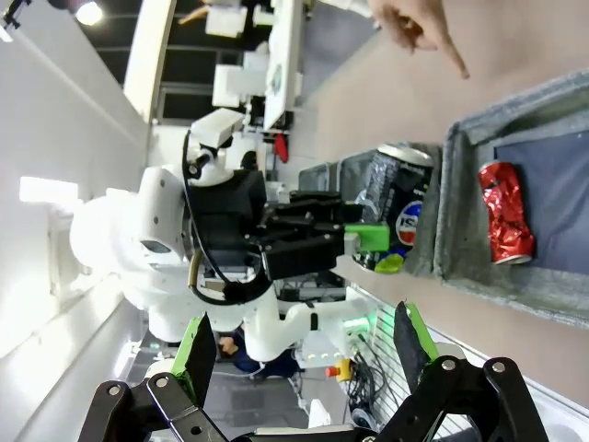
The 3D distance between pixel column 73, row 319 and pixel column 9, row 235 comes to 1.2 m.
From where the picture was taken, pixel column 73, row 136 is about 2.7 m away.
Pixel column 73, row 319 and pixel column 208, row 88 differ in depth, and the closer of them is pixel column 73, row 319.
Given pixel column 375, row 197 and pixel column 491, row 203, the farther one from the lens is pixel column 491, row 203.
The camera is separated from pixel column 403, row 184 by 0.3 m.
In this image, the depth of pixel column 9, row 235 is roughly 1.7 m.
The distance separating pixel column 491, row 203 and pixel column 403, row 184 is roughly 0.2 m.
